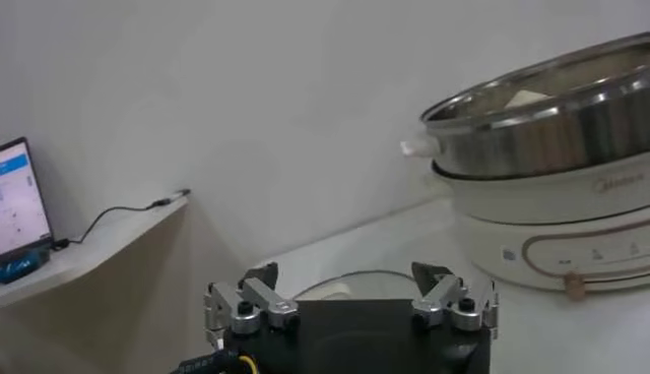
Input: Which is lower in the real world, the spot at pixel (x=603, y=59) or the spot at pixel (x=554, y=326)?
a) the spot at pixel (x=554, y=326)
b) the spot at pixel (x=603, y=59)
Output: a
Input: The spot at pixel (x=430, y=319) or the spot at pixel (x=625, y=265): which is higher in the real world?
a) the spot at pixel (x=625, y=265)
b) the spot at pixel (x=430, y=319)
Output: b
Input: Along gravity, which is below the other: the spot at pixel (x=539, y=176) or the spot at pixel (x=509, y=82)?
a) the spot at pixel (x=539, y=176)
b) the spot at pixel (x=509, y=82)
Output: a
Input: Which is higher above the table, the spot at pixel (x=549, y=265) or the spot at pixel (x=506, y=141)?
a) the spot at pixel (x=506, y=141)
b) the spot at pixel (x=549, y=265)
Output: a
